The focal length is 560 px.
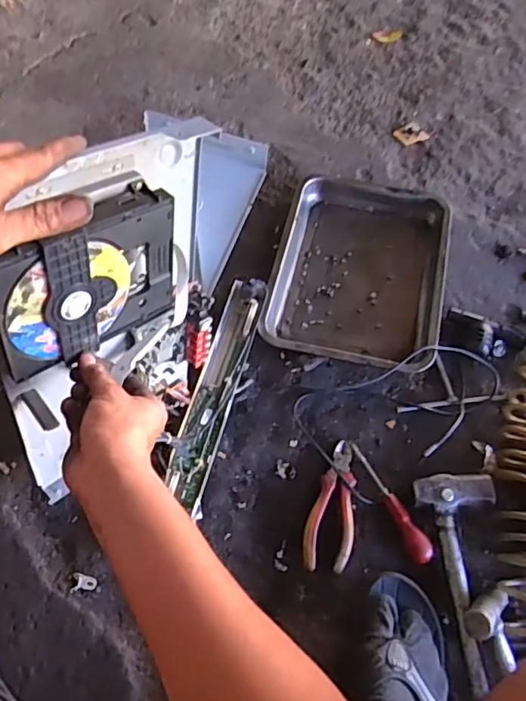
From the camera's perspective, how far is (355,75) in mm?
1151

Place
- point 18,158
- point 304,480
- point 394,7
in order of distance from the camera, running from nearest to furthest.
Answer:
point 18,158
point 304,480
point 394,7

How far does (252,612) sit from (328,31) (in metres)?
1.22

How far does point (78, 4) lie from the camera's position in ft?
3.93

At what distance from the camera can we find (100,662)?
2.103 ft

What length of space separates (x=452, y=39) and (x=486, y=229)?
0.52 meters

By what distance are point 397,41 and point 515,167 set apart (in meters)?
0.40

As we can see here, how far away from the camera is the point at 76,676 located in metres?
0.64

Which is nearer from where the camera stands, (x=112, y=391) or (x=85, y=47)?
(x=112, y=391)

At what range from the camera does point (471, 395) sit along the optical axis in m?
0.84

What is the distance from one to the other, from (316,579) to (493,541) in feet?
0.79

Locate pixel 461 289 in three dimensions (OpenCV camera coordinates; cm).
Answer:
(32.9, -10.1, 92.3)

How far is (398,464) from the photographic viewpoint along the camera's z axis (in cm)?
76.6

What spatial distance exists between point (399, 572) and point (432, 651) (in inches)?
3.74

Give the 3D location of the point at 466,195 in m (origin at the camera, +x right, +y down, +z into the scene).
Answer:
(0.376, -0.287, 1.028)

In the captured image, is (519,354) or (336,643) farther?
(519,354)

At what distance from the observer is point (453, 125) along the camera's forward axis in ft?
3.61

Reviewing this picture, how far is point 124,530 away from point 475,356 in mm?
608

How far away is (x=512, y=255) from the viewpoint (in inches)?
37.77

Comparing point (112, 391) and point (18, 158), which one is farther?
point (112, 391)

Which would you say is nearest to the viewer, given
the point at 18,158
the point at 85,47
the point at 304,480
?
the point at 18,158

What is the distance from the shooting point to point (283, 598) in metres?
0.71

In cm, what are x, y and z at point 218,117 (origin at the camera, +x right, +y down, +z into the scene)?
(-8.7, -45.1, 107.7)
